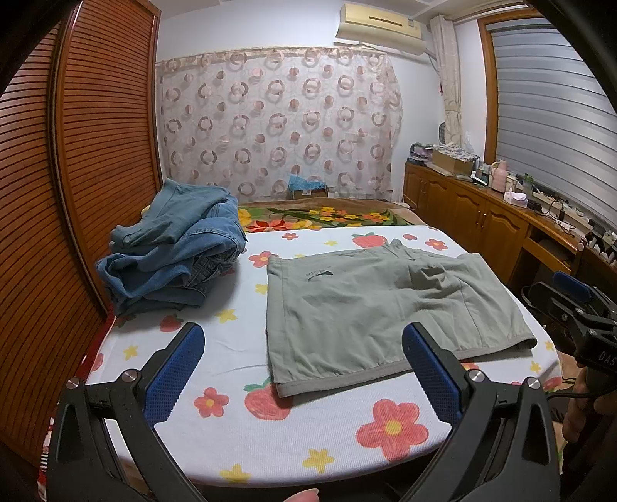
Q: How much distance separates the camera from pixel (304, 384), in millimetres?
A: 211 mm
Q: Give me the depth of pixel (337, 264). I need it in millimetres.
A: 395 mm
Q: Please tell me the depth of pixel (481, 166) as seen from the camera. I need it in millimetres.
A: 1468 mm
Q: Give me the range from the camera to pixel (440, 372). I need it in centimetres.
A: 6.9 cm
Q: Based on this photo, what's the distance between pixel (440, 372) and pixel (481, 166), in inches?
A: 85.5 in
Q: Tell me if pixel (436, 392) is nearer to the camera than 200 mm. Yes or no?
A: yes
